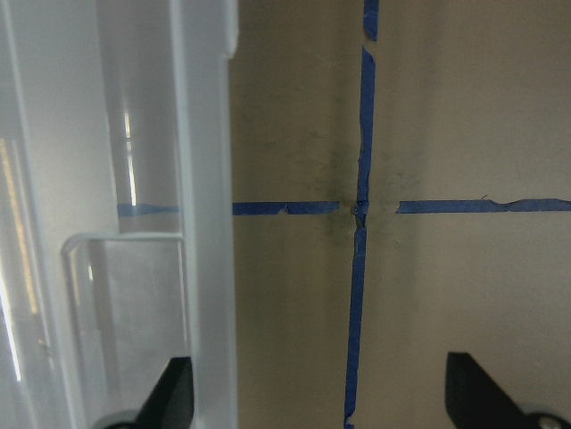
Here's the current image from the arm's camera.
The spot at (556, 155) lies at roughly 12.4 inches from the camera.
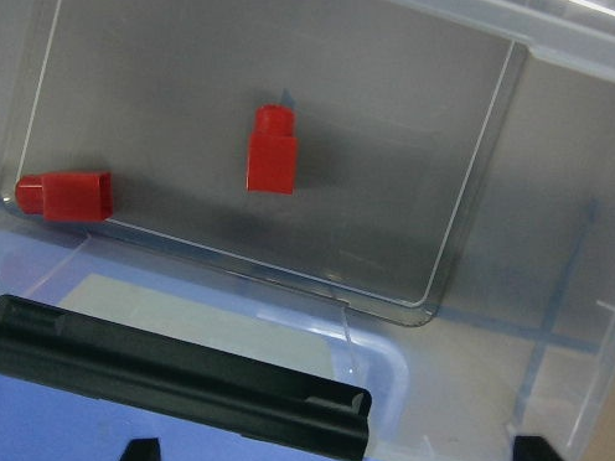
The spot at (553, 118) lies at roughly 16.6 inches from the camera.
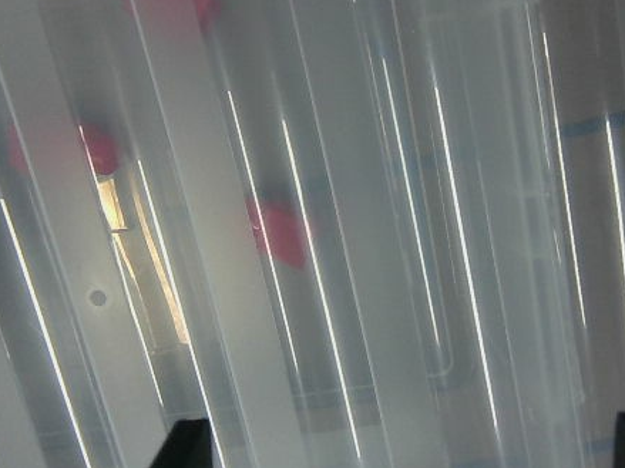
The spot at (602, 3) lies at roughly 15.7 inches from the camera.
